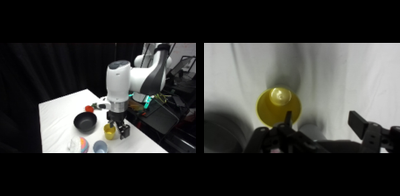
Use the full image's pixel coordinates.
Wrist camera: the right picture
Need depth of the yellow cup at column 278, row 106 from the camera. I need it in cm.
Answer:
25.8cm
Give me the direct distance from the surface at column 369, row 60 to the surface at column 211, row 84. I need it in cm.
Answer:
36.8cm
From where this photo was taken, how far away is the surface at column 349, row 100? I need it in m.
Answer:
0.281m
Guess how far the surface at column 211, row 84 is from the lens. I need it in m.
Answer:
0.233m
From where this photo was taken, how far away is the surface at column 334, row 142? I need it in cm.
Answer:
8.5cm
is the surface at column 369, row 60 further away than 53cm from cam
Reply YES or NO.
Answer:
NO
